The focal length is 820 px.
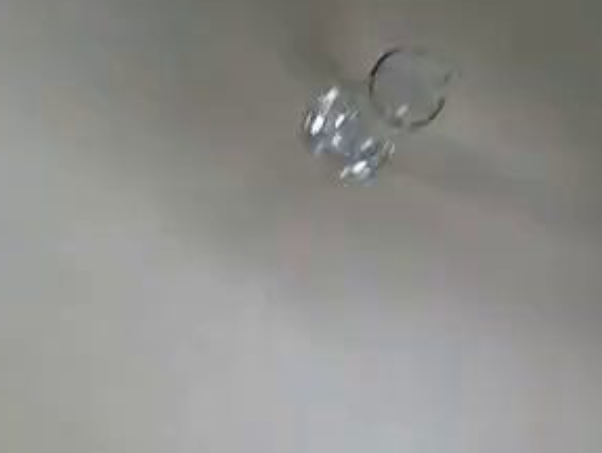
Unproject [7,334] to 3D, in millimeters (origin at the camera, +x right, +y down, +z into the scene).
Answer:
(-191, 72, 547)

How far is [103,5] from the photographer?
549mm

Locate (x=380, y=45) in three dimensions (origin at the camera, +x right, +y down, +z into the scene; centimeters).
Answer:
(5.4, -12.0, 55.9)

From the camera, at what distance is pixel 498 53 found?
1.847 ft

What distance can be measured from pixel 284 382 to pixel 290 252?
0.089 m

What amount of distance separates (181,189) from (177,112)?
0.050 meters

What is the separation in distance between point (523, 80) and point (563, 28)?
0.149 ft

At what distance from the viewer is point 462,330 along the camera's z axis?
1.847 feet

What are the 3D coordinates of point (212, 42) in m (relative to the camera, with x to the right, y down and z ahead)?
(-0.055, -0.117, 0.553)

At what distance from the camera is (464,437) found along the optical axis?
56.3 centimetres

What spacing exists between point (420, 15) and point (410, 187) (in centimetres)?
11.4

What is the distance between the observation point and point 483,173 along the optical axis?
0.563 metres

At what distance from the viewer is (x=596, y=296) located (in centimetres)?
56.8

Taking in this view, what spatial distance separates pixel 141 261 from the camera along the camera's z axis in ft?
1.809

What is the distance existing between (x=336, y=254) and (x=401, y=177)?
0.069 m

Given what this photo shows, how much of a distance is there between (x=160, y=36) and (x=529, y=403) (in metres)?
0.354

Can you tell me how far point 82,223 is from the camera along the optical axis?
0.549 meters

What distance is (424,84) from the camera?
56.1cm
